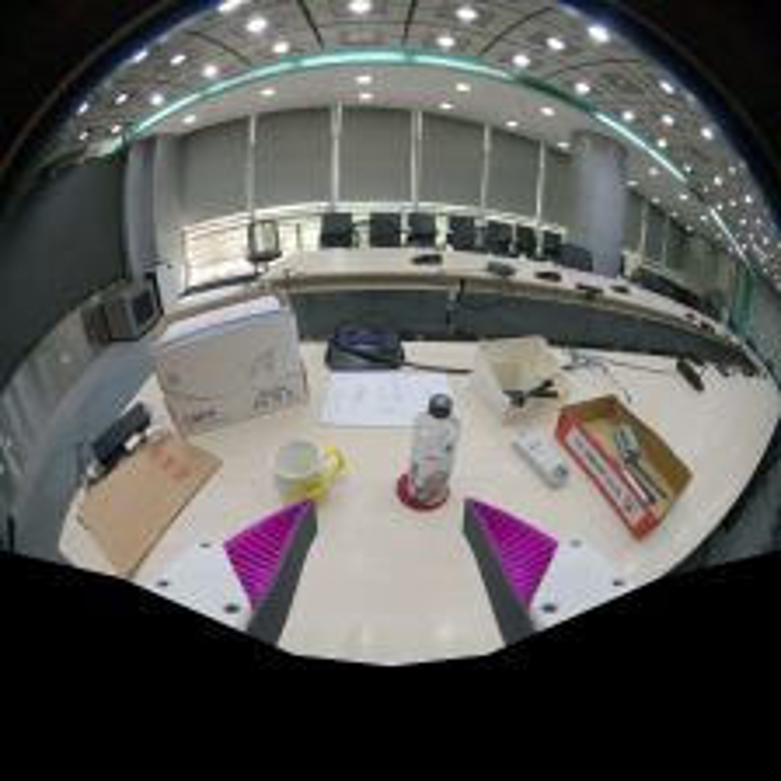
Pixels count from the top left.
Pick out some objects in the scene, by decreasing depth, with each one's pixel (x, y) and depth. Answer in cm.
black office chair: [552, 242]; 502.6 cm
black office chair: [524, 238]; 494.0 cm
black office chair: [500, 238]; 477.6 cm
black office chair: [420, 228]; 451.5 cm
black office chair: [461, 228]; 450.7 cm
black office chair: [385, 228]; 432.8 cm
black office chair: [336, 228]; 418.6 cm
black office chair: [273, 252]; 393.6 cm
black office chair: [573, 256]; 289.0 cm
black desk phone: [357, 343]; 83.7 cm
white paper sheet: [378, 395]; 71.2 cm
beige open box: [500, 364]; 68.3 cm
white remote control: [528, 444]; 55.8 cm
white cardboard box: [235, 357]; 53.4 cm
white paper sheet: [221, 319]; 53.1 cm
white yellow mug: [305, 468]; 49.2 cm
clear bottle: [434, 430]; 38.4 cm

